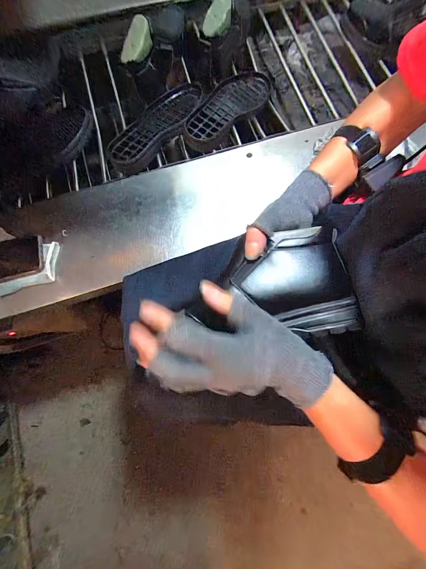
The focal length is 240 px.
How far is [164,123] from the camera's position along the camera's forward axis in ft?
1.903

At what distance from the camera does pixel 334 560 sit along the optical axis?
1.019 metres

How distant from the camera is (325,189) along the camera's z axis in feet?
1.054

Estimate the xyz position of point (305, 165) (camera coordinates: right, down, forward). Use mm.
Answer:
(210, -271, 504)

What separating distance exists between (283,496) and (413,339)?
1.319m

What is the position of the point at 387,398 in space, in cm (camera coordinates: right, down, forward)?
(18.1, 11.5, 24.3)

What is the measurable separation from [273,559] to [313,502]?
263 millimetres

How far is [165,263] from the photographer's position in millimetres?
457

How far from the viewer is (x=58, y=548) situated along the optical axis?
3.306 feet

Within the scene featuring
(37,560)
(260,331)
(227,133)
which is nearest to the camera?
(260,331)

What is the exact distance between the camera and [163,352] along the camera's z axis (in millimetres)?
233

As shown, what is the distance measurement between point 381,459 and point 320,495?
1.266 meters

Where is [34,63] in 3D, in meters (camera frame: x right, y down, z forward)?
(-0.414, -0.523, 0.557)

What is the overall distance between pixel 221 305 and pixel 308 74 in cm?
81.0

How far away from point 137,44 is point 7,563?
1553mm

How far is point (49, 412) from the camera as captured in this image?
46.25 inches

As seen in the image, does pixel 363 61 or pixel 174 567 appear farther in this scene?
pixel 174 567

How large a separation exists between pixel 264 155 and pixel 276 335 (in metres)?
0.435

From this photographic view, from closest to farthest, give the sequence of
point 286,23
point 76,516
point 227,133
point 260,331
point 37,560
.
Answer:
point 260,331 < point 227,133 < point 286,23 < point 37,560 < point 76,516

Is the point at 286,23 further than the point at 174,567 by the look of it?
No

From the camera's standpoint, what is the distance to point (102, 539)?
1078 mm

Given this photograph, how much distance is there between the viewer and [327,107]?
2.083 feet

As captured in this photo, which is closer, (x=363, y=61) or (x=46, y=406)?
(x=363, y=61)
